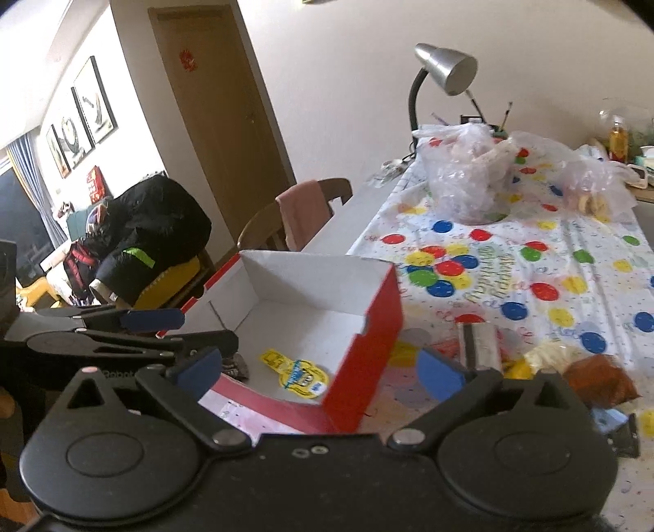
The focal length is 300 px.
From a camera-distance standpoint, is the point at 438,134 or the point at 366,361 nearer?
the point at 366,361

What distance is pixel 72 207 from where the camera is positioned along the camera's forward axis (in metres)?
2.99

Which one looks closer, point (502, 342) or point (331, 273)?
point (502, 342)

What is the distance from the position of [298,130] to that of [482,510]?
1.34 m

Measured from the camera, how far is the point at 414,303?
0.45 m

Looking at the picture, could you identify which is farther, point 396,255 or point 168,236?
point 168,236

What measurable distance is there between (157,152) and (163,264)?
750 millimetres

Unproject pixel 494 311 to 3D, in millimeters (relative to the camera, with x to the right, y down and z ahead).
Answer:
(249, 47, 387)

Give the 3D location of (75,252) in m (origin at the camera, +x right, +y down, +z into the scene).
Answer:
(-1.603, -0.170, 1.507)

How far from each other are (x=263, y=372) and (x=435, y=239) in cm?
40.0

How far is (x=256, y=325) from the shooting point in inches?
19.88

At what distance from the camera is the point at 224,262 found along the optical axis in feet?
7.42

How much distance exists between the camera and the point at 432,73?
2.072ft

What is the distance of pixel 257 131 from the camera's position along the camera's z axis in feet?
8.10

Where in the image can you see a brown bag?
[601, 376]

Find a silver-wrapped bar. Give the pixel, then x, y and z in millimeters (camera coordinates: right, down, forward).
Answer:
[478,343], at (176, 74, 305)

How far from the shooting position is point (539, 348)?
26.9 cm

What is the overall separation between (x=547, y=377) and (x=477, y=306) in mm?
369

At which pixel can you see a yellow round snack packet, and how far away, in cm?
(302, 378), 38.2 cm

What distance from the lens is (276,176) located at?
9.061 ft
